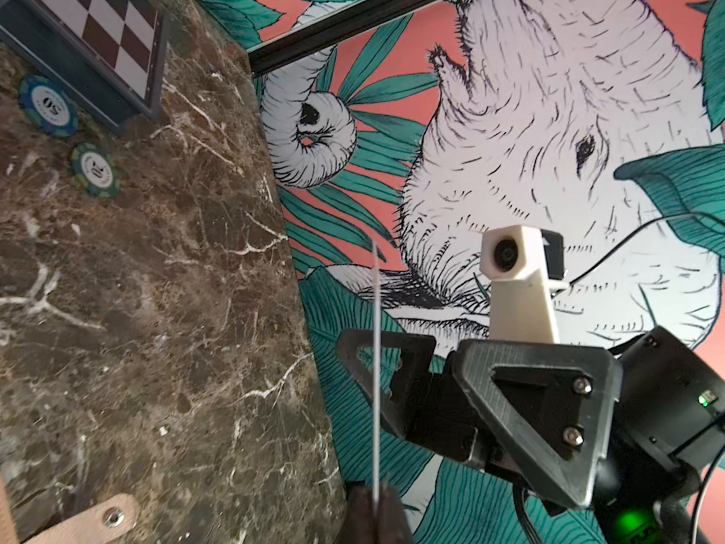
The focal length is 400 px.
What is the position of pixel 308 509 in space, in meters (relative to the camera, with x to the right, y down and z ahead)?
(-0.068, 0.280, 0.502)

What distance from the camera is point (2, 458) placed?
0.721 ft

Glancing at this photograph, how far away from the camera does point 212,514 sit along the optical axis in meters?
0.35

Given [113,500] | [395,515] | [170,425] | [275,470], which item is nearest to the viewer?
[395,515]

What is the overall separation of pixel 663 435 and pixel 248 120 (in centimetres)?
59.8

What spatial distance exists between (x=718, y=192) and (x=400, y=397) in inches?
23.53

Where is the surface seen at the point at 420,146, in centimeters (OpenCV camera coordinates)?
(9.8, -19.7, 67.5)

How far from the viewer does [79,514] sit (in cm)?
23.7

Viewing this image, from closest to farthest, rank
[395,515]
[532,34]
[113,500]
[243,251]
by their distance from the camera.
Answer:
[395,515], [113,500], [243,251], [532,34]

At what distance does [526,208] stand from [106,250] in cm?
55.9

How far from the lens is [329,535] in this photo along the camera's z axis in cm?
53.5

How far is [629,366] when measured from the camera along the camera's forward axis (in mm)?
250

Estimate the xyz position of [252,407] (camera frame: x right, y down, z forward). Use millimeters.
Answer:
(-122, 140, 443)

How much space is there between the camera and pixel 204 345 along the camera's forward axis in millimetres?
395

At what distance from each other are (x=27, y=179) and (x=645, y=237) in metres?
0.71

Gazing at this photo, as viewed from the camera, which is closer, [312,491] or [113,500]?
[113,500]

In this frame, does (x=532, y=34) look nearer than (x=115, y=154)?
No

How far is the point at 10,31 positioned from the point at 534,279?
37.6cm

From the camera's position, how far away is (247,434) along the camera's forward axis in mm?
423

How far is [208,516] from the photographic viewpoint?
1.132 feet

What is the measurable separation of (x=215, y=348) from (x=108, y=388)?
0.416ft

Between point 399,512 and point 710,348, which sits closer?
point 399,512

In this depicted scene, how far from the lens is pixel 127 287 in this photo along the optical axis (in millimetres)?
326
